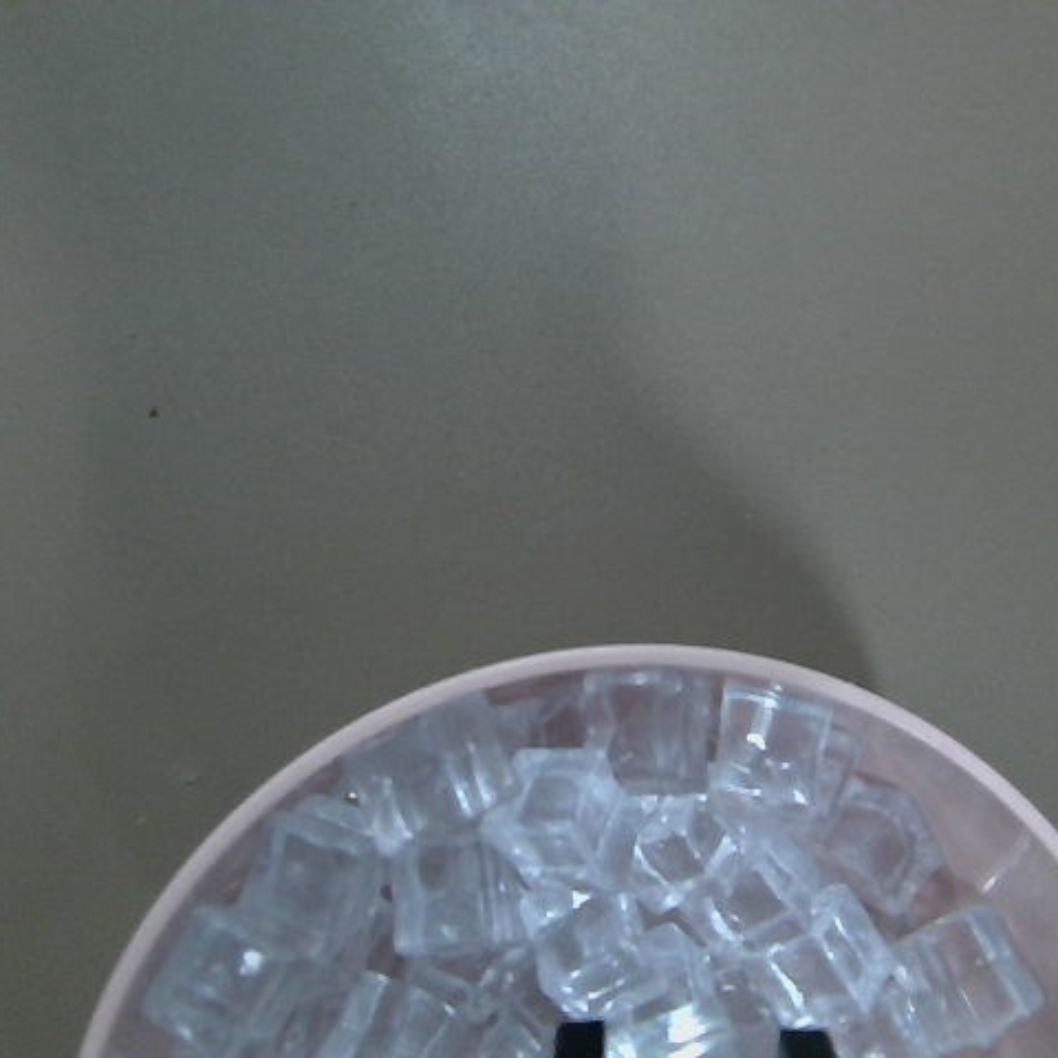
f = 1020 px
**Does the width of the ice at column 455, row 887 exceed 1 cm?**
Yes

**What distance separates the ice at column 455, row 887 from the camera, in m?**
0.205

